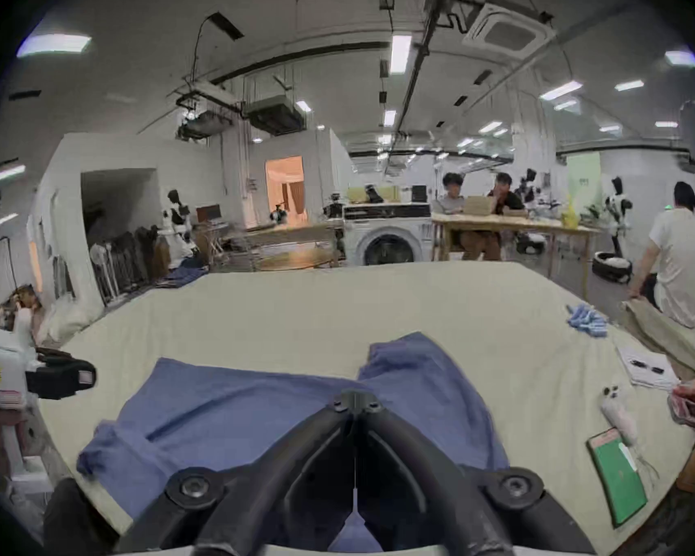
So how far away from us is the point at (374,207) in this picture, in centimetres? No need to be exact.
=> 144 centimetres
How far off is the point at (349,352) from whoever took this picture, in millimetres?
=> 460 millimetres
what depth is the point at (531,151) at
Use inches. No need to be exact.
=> 165 inches
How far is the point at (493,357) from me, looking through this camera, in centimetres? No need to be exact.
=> 38 centimetres
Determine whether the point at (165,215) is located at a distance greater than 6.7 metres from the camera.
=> no
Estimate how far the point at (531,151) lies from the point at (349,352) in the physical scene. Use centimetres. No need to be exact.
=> 702 centimetres
